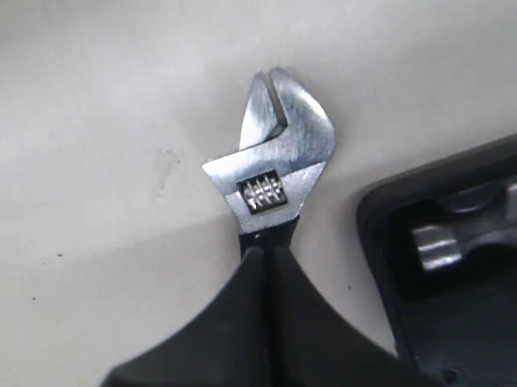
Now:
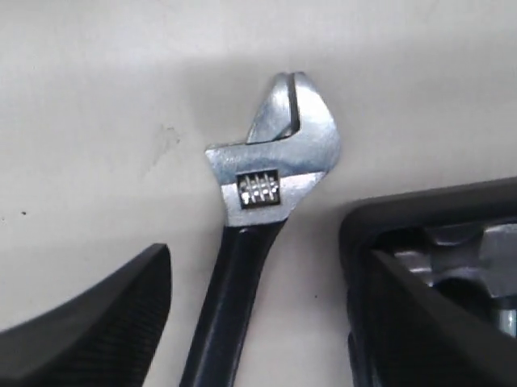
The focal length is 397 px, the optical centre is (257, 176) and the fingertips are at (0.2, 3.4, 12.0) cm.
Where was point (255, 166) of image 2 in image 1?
[253, 170]
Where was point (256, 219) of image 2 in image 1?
[268, 222]
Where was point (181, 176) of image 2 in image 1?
[188, 195]
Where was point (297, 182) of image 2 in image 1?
[299, 178]
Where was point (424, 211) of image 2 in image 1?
[436, 179]
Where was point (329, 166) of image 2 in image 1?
[328, 155]
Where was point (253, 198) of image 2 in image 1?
[259, 202]
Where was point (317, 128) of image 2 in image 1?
[306, 120]
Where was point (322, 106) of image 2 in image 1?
[307, 96]
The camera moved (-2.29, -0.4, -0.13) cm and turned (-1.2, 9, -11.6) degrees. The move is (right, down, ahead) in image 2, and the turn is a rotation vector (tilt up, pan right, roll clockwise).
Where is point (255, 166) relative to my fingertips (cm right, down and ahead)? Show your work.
Same point in image 1: (253, 170)
Lens distortion: small
Without the rotation = (253, 170) rotated by (1.2, -9, 11.6) degrees = (193, 155)
Parallax in x = 193 - 255 = -62 px
Pixels from centre = 193 - 257 = -64 px
Depth = (focal length * move right - pixels from centre * move ahead) / parallax = (397 * (-2.29) - (-64) * (-0.13)) / (-62) = (-909.13 - 8.32) / (-62) = -917.45 / (-62) = 14.8 cm
Right of the camera = (x - centre x) * depth / focal length = (255 - 257) * 14.8 / 397 = -0.1 cm
Down from the camera = (y - centre y) * depth / focal length = (166 - 176) * 14.8 / 397 = -0.4 cm
Offset = (right, down, depth) - fingertips = (-0.1, -0.4, 14.8) - (0.2, 3.4, 12.0) = (-0.3, -3.8, 2.8) cm
Between the fingers? no
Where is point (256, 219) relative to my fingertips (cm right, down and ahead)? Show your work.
Same point in image 1: (268, 222)
Lens distortion: small
Without the rotation = (268, 222) rotated by (1.2, -9, 11.6) degrees = (197, 209)
Parallax in x = 197 - 256 = -59 px
Pixels from centre = 197 - 257 = -60 px
Depth = (focal length * move right - pixels from centre * move ahead) / parallax = (397 * (-2.29) - (-60) * (-0.13)) / (-59) = (-909.13 - 7.8) / (-59) = -916.93 / (-59) = 15.5 cm
Right of the camera = (x - centre x) * depth / focal length = (256 - 257) * 15.5 / 397 = 0.0 cm
Down from the camera = (y - centre y) * depth / focal length = (219 - 176) * 15.5 / 397 = 1.7 cm
Offset = (right, down, depth) - fingertips = (0.0, 1.7, 15.5) - (0.2, 3.4, 12.0) = (-0.2, -1.7, 3.5) cm
Between the fingers? no
